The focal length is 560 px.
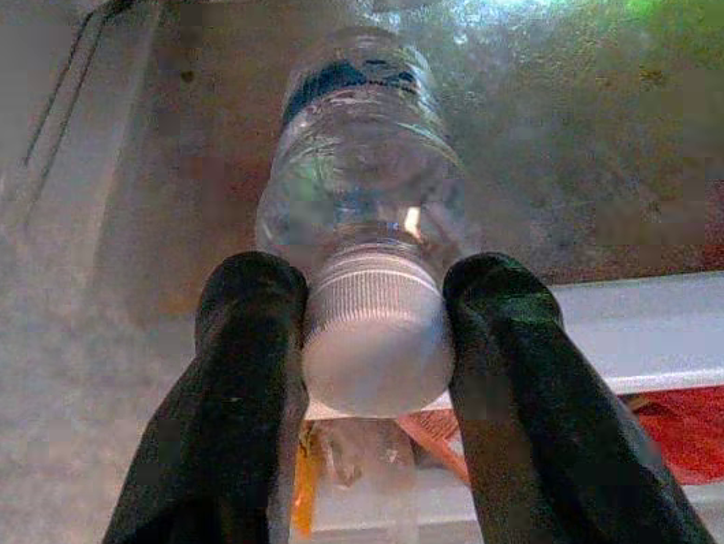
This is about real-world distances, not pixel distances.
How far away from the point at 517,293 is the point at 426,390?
0.022 m

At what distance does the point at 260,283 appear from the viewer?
90mm

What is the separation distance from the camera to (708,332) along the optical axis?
0.536ft

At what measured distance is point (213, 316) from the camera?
0.276ft

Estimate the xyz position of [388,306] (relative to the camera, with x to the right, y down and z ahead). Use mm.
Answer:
(4, 6, 90)

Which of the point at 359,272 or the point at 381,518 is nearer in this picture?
the point at 359,272

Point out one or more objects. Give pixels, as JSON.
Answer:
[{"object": "clear water bottle", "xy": [361, 185]}]

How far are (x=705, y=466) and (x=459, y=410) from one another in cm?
26.5

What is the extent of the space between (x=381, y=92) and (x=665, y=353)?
0.111 metres

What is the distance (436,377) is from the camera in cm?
9.3

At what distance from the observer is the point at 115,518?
6.0 cm

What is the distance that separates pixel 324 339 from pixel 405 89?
0.358 feet

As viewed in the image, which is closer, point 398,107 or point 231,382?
point 231,382

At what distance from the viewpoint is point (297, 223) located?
129 millimetres

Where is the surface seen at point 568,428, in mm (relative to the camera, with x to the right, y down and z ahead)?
(23, 17, 62)

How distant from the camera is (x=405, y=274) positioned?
9.5 centimetres

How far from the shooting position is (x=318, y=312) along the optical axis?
0.303ft

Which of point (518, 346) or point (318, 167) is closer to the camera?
point (518, 346)
